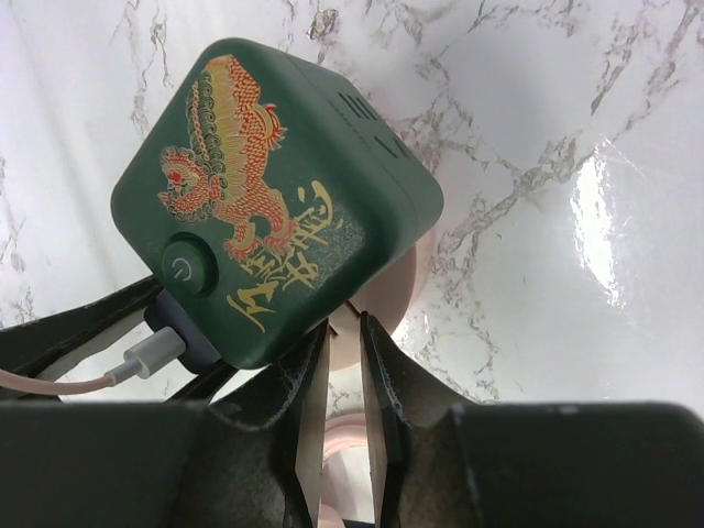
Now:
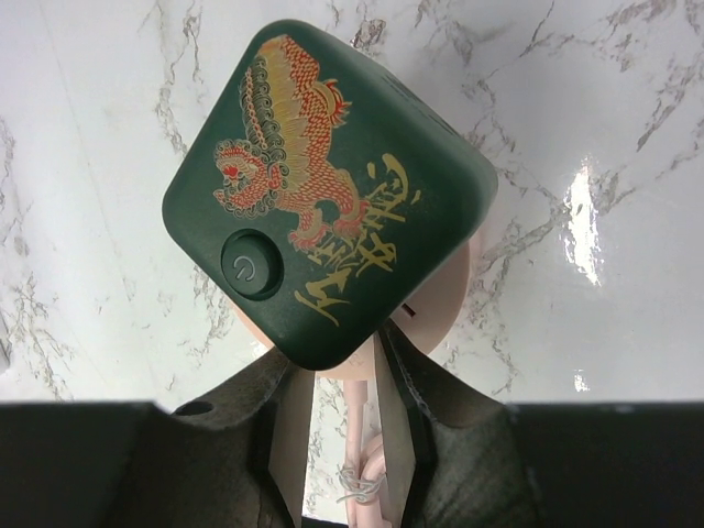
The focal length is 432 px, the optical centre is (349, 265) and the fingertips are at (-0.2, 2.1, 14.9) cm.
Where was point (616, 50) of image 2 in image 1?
[560, 16]
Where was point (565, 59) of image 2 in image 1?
[512, 30]
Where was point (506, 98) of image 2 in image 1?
[459, 74]
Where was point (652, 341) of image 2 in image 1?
[626, 309]
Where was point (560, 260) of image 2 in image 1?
[527, 231]
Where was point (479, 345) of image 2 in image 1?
[456, 325]
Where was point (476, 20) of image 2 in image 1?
[423, 1]
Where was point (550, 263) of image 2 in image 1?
[518, 236]
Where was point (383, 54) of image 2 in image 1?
[338, 42]
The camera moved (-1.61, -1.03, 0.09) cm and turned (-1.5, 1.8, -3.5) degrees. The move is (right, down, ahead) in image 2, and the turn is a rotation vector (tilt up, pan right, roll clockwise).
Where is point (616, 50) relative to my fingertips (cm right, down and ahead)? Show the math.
In image 1: (560, 16)
Lens distortion: small
Without the rotation = (560, 16) rotated by (1.5, -1.8, 3.5) degrees = (562, 18)
Disparity in x = 562 - 616 = -54 px
Pixels from centre = 562 - 349 = 213 px
Depth = (focal length * move right - pixels from centre * move ahead) / disparity = (432 * (-1.61) - 213 * 0.09) / (-54) = (-695.52 - 19.17) / (-54) = -714.69 / (-54) = 13.2 cm
Right of the camera ~ 8.3 cm
Down from the camera ~ -6.7 cm
From the fingertips = (right, down, depth) - fingertips = (8.3, -6.7, 13.2) - (-0.2, 2.1, 14.9) = (8.5, -8.8, -1.7) cm
Would closing now pinch that exact spot? no
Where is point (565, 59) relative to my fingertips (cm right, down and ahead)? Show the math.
In image 1: (512, 30)
Lens distortion: small
Without the rotation = (512, 30) rotated by (1.5, -1.8, 3.5) degrees = (513, 28)
Disparity in x = 513 - 565 = -52 px
Pixels from centre = 513 - 349 = 164 px
Depth = (focal length * move right - pixels from centre * move ahead) / disparity = (432 * (-1.61) - 164 * 0.09) / (-52) = (-695.52 - 14.76) / (-52) = -710.28 / (-52) = 13.7 cm
Right of the camera = (x - centre x) * depth / focal length = (565 - 349) * 13.7 / 432 = 6.8 cm
Down from the camera = (y - centre y) * depth / focal length = (59 - 265) * 13.7 / 432 = -6.5 cm
From the fingertips = (right, down, depth) - fingertips = (6.8, -6.5, 13.7) - (-0.2, 2.1, 14.9) = (7.0, -8.6, -1.2) cm
Would closing now pinch that exact spot? no
